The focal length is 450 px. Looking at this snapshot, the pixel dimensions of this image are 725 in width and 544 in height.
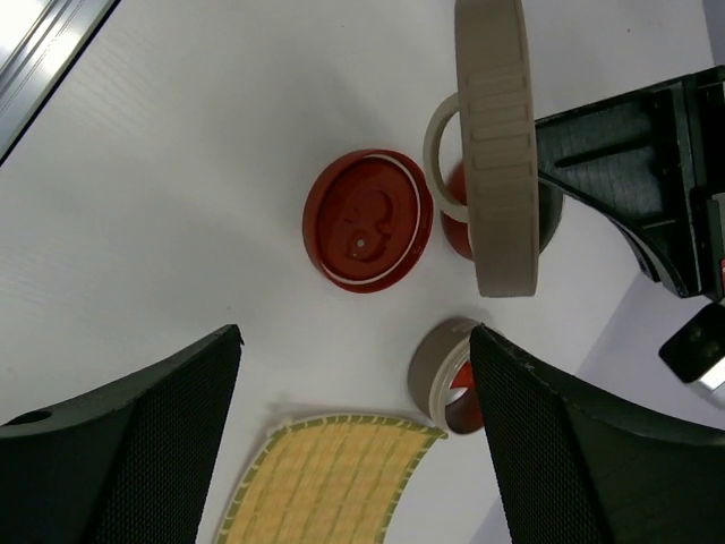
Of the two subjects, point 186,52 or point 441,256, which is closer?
point 186,52

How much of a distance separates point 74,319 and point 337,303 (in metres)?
0.19

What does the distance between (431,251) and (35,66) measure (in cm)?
31.7

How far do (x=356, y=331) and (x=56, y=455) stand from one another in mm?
345

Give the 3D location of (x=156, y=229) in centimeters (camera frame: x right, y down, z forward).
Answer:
(-13.2, -3.0, 28.3)

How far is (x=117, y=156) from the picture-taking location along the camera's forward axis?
25.8 cm

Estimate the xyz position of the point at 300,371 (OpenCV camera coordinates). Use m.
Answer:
(-0.053, 0.082, 0.382)

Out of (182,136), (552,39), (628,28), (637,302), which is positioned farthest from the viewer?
(637,302)

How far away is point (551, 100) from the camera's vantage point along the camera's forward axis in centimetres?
44.9

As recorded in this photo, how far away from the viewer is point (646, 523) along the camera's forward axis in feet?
0.20

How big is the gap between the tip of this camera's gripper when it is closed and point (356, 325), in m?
0.25

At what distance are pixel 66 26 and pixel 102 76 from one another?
2.6 cm

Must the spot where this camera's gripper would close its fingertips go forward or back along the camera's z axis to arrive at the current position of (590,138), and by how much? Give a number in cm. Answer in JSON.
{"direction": "forward", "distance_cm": 6.1}

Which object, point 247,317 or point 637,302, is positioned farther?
point 637,302

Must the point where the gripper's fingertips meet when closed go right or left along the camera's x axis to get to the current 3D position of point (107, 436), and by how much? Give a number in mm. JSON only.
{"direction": "left", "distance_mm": 39}

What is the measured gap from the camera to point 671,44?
0.54m

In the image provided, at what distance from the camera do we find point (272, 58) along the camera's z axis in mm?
289

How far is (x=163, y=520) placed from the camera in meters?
0.10

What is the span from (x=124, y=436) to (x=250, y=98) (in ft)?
0.84

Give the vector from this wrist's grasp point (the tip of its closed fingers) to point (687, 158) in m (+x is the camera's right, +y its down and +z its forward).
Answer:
(0.146, -0.072, 0.043)

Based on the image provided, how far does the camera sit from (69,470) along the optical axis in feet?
0.21

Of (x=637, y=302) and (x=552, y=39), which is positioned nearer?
(x=552, y=39)

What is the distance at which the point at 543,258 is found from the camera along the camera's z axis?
532 millimetres

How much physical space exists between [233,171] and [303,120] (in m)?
0.06

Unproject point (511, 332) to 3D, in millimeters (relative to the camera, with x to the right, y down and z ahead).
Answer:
(183, 70, 544)

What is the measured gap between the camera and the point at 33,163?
23.8 cm

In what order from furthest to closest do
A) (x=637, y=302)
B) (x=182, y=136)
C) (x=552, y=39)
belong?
1. (x=637, y=302)
2. (x=552, y=39)
3. (x=182, y=136)
